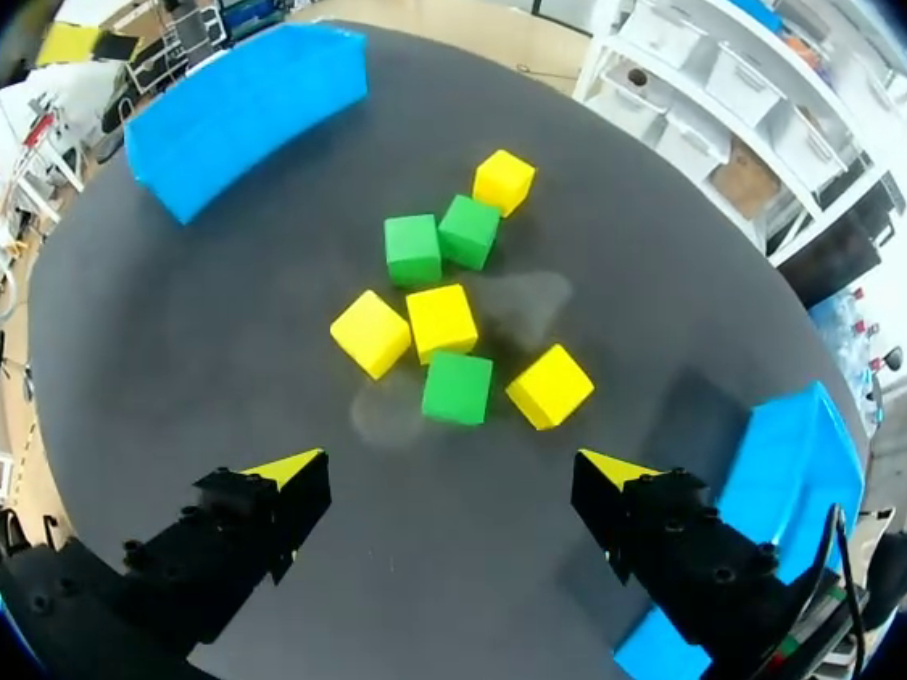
Distance between the blue plastic bin at 236,110 and the small green cube at 458,384 please
=> 25.8 cm
Planning a pinch grasp on the small green cube at 458,384: how wide is it?
=> 2.9 cm
Tell me the distance between the camera and the blue plastic bin at 236,110.
=> 17.1 cm
